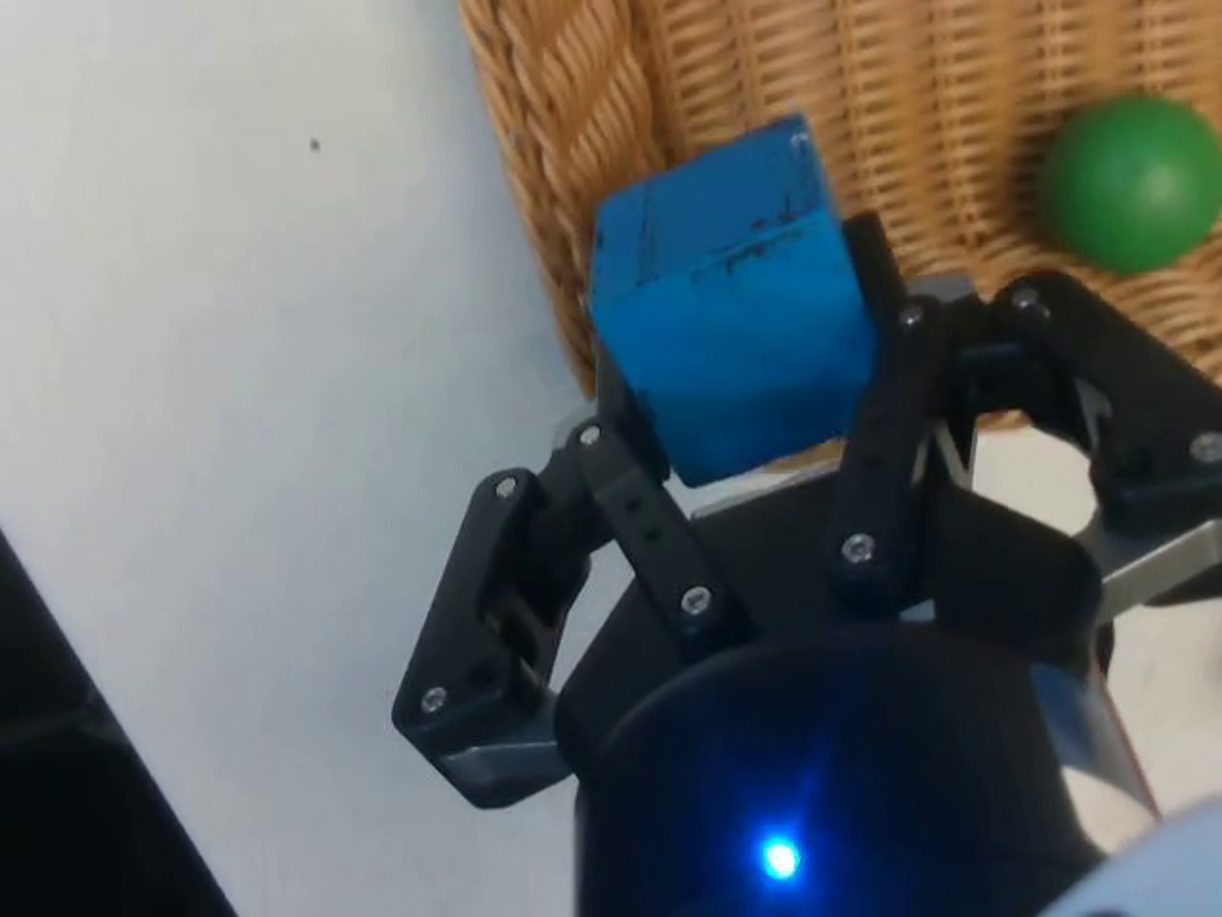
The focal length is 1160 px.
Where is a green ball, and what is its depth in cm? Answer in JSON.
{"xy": [1131, 182], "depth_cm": 27.7}
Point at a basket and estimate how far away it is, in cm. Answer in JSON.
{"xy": [936, 100], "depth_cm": 30.3}
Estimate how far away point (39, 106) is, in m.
0.342
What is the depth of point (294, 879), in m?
0.533
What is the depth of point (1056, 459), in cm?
37.6
